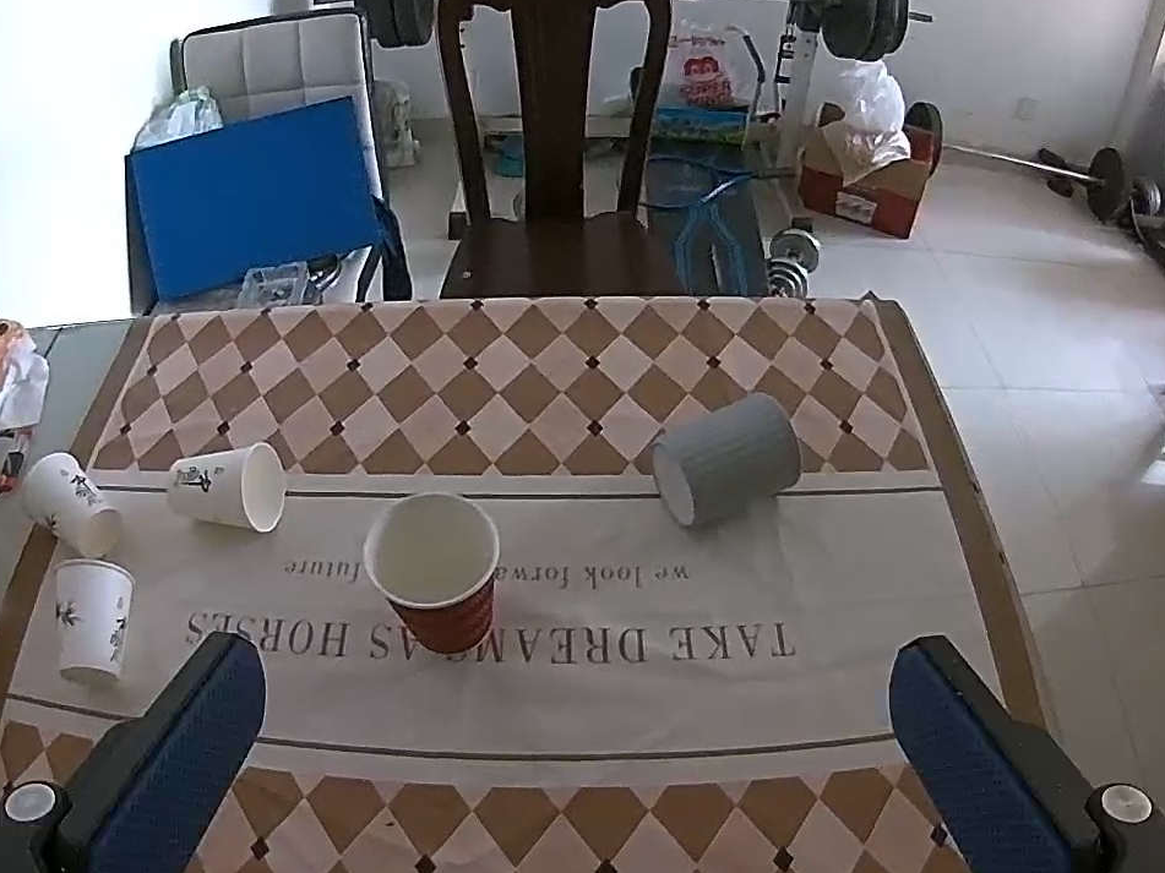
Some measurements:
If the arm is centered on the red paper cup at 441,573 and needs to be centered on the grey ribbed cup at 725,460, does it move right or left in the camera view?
right

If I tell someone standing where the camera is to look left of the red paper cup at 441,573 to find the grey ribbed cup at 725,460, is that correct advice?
no

